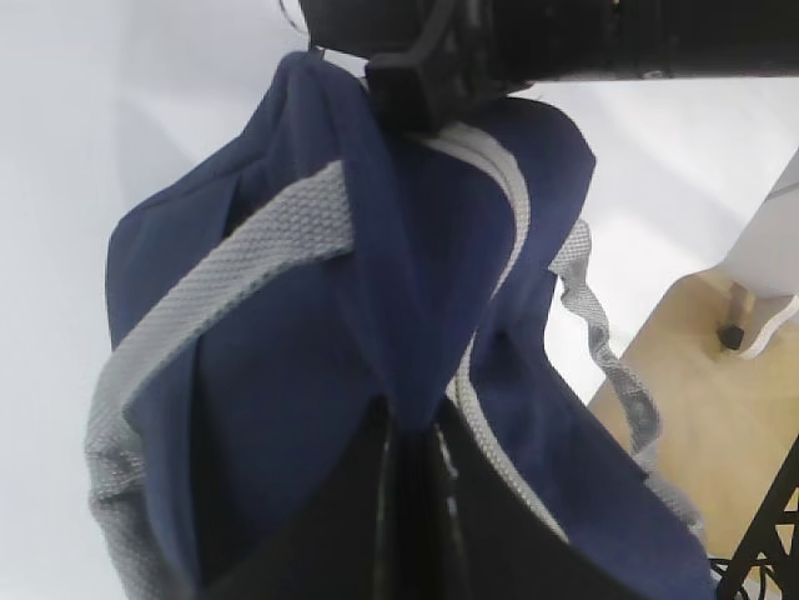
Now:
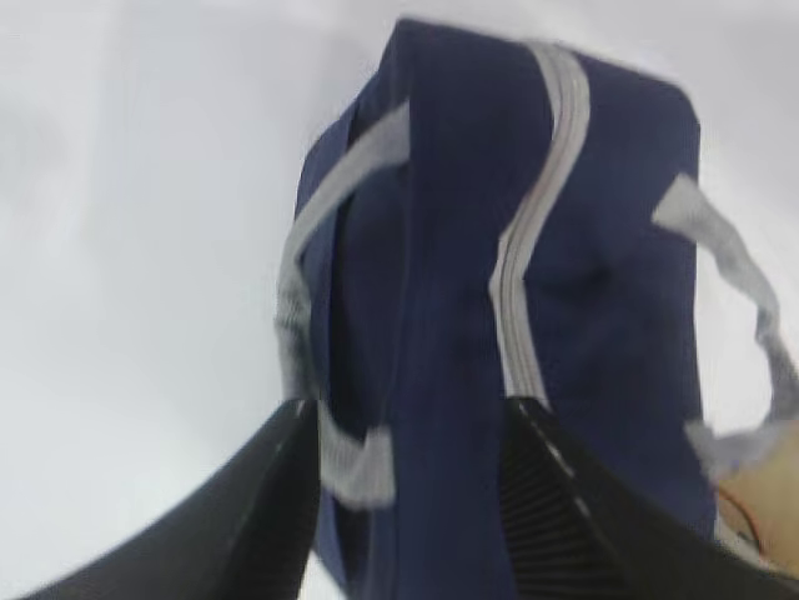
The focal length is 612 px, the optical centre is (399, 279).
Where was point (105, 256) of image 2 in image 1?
out of view
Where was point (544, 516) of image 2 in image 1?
on the gripper
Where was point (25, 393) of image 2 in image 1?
out of view
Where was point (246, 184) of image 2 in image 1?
[1, 292]
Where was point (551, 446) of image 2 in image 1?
on the gripper
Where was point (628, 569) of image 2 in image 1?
on the gripper
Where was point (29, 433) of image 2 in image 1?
out of view
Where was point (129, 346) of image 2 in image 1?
out of view
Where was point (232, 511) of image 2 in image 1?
on the gripper
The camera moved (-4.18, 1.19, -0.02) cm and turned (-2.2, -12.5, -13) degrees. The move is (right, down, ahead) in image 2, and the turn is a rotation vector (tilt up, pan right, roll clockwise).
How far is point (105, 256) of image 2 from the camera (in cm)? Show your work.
In image 1: out of view, so can't triangulate
Depth by eye ~ 38.1 cm
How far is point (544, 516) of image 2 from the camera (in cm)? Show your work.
In image 1: it moves with the camera, so can't triangulate
Depth by eye ~ 9.0 cm
